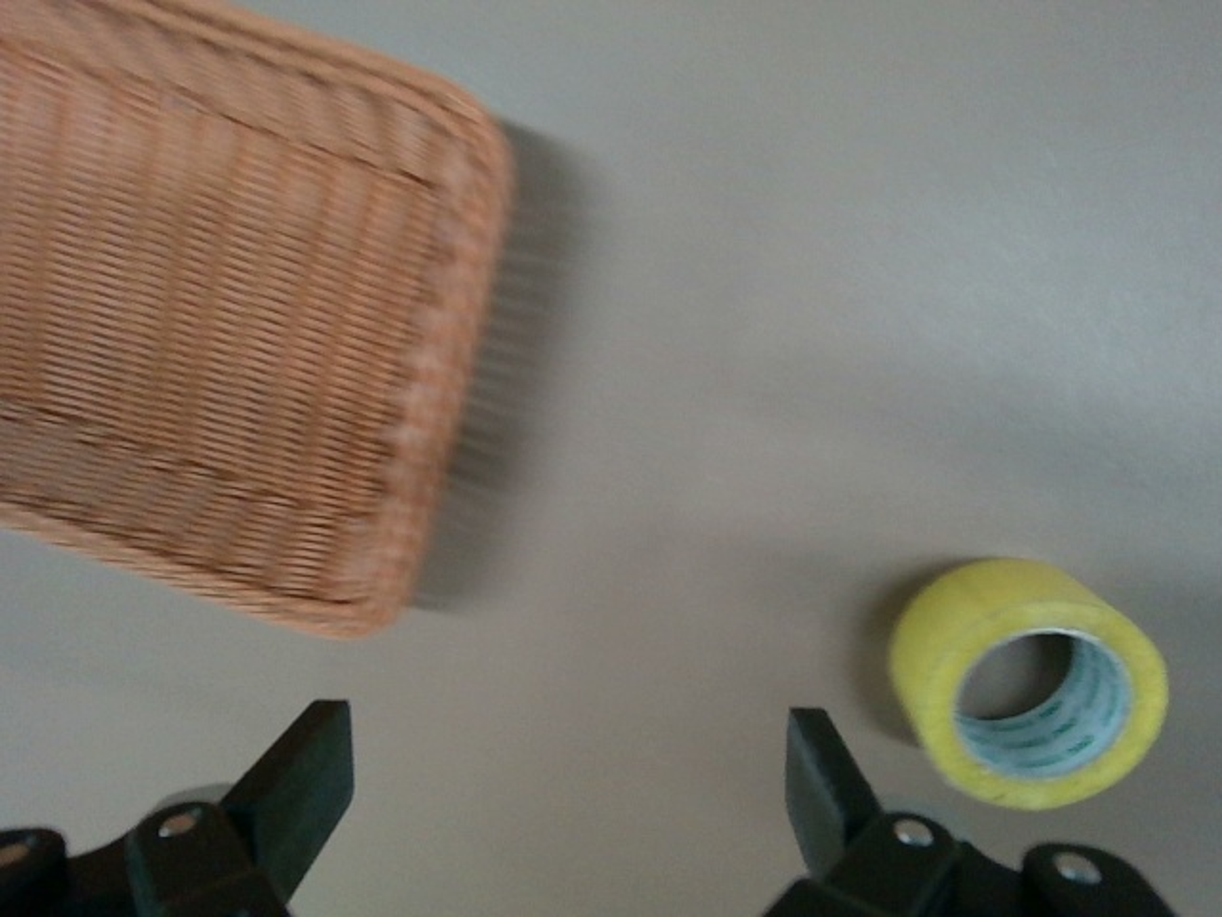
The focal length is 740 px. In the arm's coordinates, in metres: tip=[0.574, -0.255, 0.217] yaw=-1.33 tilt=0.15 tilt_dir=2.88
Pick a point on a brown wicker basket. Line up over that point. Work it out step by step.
Brown wicker basket: at (230, 365)
Spot straight below the gripper: (627, 496)
Gap right in the image ≈ -0.199 m
Gap up in the image ≈ 0.069 m
Image right, in the arm's axes = (cos(yaw), sin(yaw)) = (cos(-1.33), sin(-1.33)) = (0.238, -0.971)
Image up, in the arm's axes = (-sin(yaw), cos(yaw)) = (0.971, 0.238)
Move = gap right * image right + gap up * image up = -0.199 * (0.238, -0.971) + 0.069 * (0.971, 0.238) = (0.020, 0.210) m
Target = tip + move = (0.574, -0.255) + (0.020, 0.210) = (0.594, -0.045) m
Distance to move = sqrt(0.020^2 + 0.210^2) = 0.211 m
Lined up already (within 0.02 m)? 0.211 >= 0.02, so no
